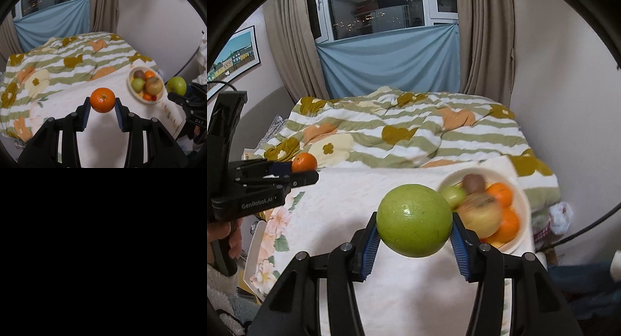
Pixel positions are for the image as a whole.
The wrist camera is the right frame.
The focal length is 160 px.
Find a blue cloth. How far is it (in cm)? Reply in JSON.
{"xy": [388, 67], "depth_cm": 119.0}
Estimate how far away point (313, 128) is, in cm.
81.3
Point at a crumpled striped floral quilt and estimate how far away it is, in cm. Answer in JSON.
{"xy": [414, 134], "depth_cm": 72.0}
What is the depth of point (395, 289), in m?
0.216
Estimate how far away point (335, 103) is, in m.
1.051
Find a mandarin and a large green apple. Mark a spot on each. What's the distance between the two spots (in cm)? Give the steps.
Mandarin: at (304, 162), depth ≈ 16.3 cm
Large green apple: at (414, 219), depth ≈ 9.1 cm
Difference across the image ≈ 14.3 cm
Depth difference = 16.3 − 9.1 = 7.2 cm
Straight-line distance = √(difference across the image² + depth difference²) = √(14.3² + 7.2²) = 16.0 cm
